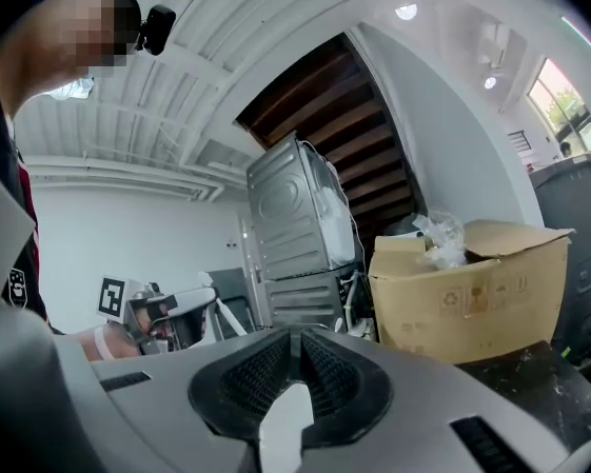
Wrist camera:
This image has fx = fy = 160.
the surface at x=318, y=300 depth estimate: 0.748 metres
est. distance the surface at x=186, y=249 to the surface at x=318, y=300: 1.917 metres
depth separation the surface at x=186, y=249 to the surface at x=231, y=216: 0.674 metres
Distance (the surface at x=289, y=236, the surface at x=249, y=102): 1.258 metres
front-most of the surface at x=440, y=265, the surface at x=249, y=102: the surface at x=440, y=265
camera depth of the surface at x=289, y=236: 0.868 metres
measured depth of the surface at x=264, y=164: 1.007 metres
